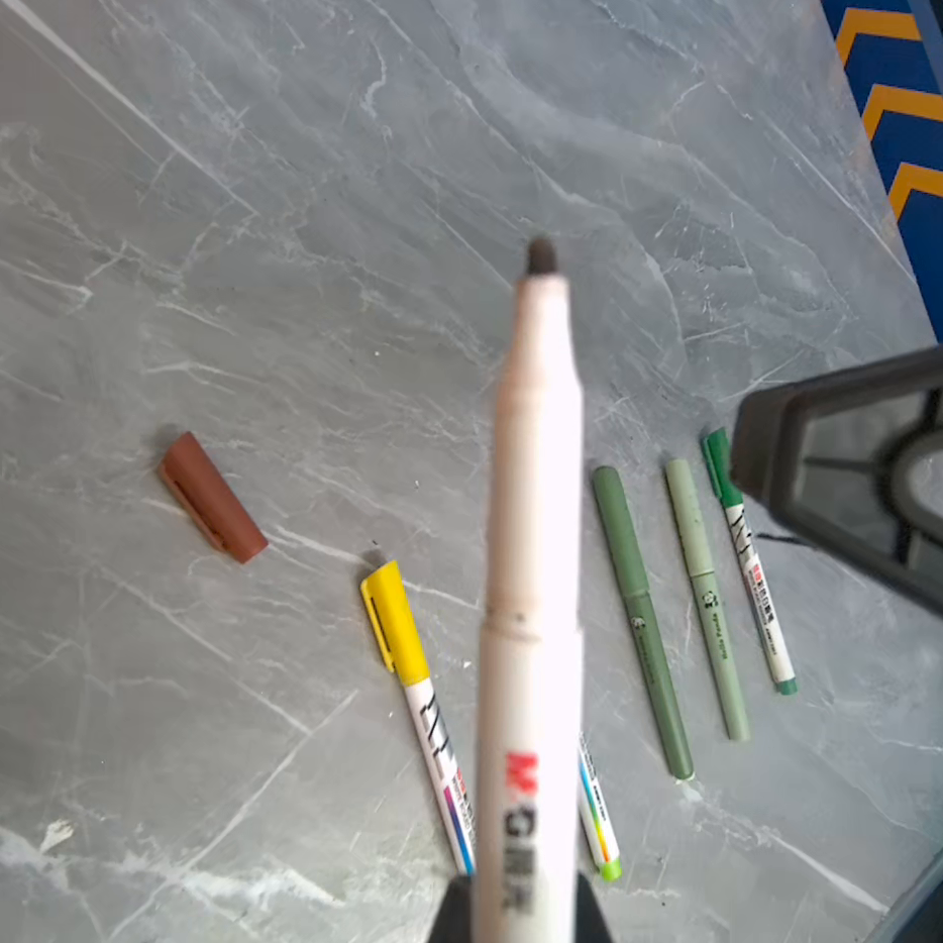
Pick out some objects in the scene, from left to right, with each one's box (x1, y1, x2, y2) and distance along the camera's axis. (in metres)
- brown pen cap: [160, 432, 268, 563], 0.214 m
- yellow marker pen: [360, 561, 476, 875], 0.243 m
- dark green pen: [593, 465, 694, 780], 0.318 m
- light green pen: [665, 459, 751, 742], 0.349 m

